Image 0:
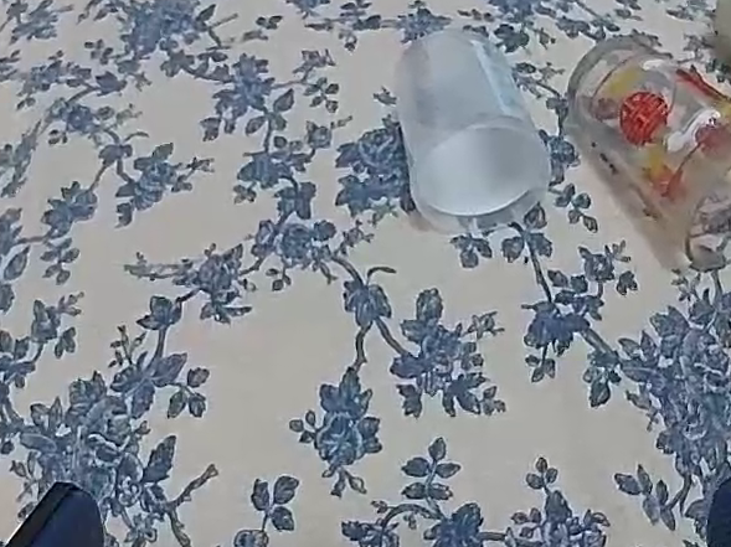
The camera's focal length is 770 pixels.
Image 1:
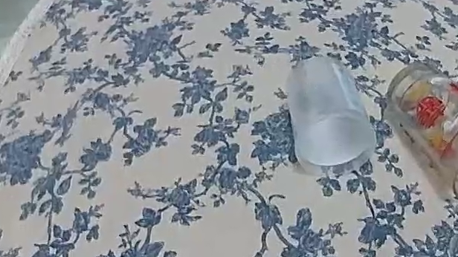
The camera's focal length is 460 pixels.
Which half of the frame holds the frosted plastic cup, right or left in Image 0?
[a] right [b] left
a
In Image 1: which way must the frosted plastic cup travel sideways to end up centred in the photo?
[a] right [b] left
b
